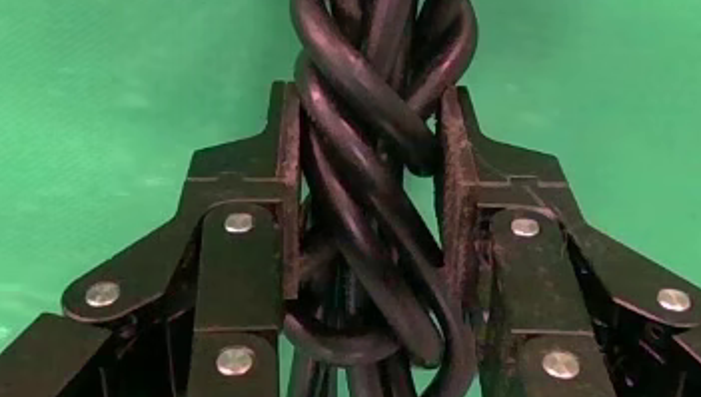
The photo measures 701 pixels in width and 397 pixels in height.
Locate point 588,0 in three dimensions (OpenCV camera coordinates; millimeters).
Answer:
(55, -46, 200)

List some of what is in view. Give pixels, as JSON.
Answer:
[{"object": "knotted black power cord", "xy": [380, 20]}]

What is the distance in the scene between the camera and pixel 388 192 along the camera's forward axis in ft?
0.479

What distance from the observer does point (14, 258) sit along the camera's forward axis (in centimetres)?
20.3

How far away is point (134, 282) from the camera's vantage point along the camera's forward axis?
4.35 inches

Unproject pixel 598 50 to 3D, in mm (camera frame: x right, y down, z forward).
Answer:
(58, -35, 204)

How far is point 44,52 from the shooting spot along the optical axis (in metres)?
0.190

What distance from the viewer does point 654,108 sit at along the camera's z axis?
21.0 centimetres

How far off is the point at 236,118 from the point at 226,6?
0.026 m

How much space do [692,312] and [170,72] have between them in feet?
0.410

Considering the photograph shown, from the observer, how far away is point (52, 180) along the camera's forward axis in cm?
19.8

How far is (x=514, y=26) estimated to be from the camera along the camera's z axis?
0.200 metres

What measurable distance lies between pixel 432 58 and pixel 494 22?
5.3 centimetres

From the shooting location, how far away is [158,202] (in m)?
0.202
